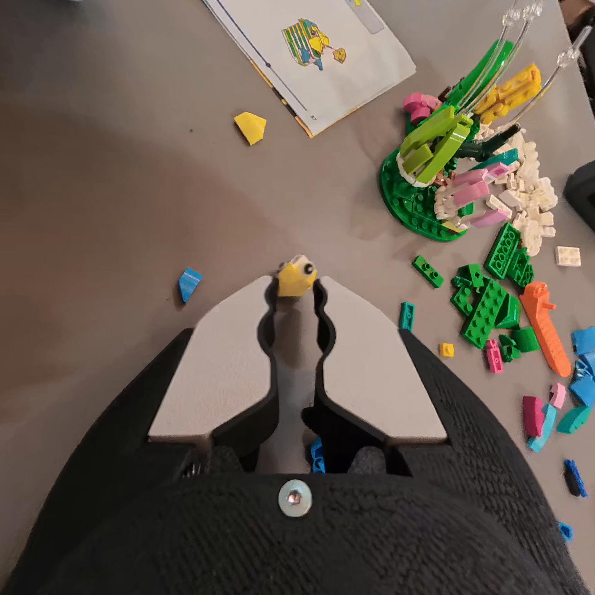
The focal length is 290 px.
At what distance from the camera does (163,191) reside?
0.464 ft

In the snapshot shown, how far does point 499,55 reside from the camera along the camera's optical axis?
171 mm

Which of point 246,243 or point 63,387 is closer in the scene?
point 63,387

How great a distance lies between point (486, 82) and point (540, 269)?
148 mm

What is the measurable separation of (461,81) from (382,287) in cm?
14.9

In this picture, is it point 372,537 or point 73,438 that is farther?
point 73,438

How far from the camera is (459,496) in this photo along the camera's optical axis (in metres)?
0.054

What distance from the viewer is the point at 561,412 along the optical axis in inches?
8.33

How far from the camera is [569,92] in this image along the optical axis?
0.309 m

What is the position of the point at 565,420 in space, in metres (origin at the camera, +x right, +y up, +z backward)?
(0.193, -0.088, -0.209)

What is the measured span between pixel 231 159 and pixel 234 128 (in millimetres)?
20

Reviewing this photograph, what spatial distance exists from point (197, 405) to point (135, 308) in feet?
0.254

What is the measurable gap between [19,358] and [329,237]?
0.151 metres

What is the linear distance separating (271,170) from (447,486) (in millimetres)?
160

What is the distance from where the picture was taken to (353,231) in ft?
0.581

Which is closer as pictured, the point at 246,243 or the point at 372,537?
the point at 372,537

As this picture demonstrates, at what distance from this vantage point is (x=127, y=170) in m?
0.137

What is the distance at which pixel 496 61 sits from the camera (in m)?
0.172

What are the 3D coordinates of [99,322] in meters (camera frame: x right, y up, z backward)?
(-0.084, -0.011, -0.122)

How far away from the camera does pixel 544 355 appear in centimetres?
21.6

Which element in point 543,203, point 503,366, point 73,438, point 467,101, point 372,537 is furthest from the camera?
point 543,203

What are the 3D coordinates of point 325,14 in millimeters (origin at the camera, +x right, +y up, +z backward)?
(20, 198, -203)

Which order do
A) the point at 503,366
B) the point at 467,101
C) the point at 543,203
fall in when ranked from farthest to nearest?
the point at 543,203
the point at 503,366
the point at 467,101
